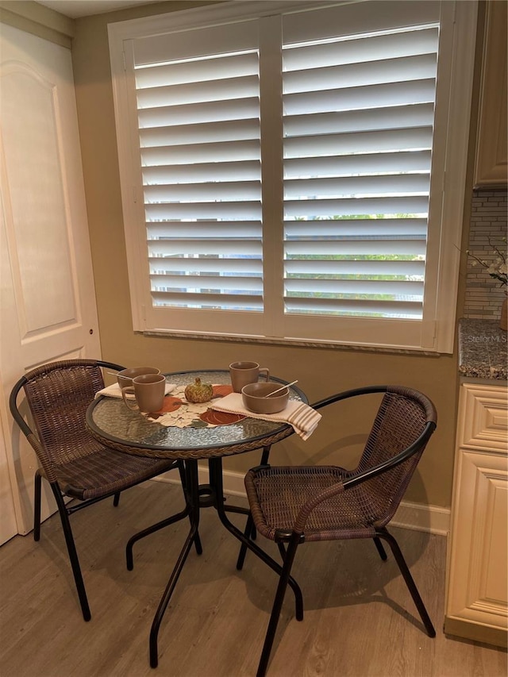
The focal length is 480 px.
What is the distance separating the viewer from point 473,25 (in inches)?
68.5

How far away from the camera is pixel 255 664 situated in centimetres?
157

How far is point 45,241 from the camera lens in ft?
7.48

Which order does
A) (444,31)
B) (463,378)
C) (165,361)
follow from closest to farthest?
1. (463,378)
2. (444,31)
3. (165,361)

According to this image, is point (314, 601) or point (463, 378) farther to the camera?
point (314, 601)

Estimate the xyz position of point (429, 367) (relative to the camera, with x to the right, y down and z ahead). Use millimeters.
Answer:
(758, 127, 2086)

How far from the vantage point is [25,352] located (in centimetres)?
220

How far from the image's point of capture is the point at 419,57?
1.82 meters

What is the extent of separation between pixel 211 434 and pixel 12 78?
176 centimetres

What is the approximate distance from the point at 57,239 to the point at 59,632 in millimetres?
1678

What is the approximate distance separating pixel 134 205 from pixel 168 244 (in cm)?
26

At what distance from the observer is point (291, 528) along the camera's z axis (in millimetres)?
1509

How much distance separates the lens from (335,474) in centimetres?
188

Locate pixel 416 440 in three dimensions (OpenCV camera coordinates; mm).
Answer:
(499, 315, 1480)

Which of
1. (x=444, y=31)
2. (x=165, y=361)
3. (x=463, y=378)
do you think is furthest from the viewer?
(x=165, y=361)

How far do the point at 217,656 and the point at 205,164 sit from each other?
77.1 inches

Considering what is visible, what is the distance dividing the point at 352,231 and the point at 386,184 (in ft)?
0.75

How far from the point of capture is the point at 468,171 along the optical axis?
6.10ft

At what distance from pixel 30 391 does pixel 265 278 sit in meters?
1.15

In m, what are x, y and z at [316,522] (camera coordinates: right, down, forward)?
(0.20, 0.59, 1.55)

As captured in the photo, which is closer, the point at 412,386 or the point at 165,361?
the point at 412,386

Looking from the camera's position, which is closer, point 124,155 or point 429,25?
point 429,25

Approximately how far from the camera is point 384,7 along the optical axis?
1824 millimetres
